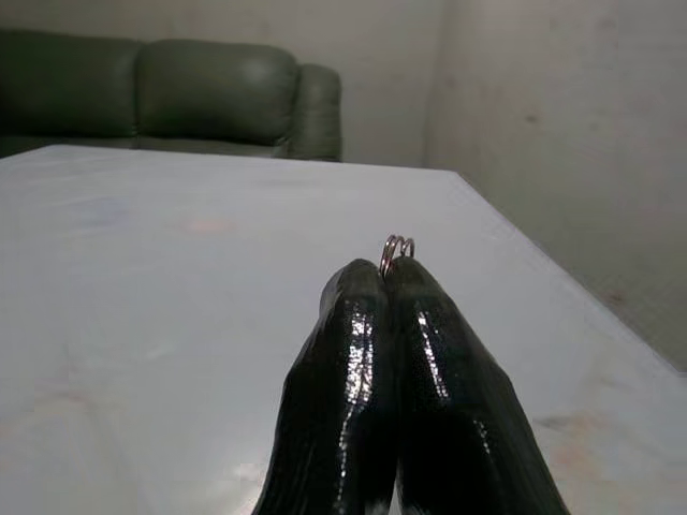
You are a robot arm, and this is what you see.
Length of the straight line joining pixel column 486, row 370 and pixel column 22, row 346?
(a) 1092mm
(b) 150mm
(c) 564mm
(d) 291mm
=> d
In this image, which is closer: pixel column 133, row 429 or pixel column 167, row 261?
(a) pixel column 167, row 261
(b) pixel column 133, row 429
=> b
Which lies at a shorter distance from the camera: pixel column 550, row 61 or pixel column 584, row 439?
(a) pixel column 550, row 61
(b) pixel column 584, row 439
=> b
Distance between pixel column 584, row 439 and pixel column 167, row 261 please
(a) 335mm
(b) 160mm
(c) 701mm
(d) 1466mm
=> a
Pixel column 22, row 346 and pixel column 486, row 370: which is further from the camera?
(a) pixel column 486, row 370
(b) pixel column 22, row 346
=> b
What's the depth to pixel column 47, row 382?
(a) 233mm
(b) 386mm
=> a
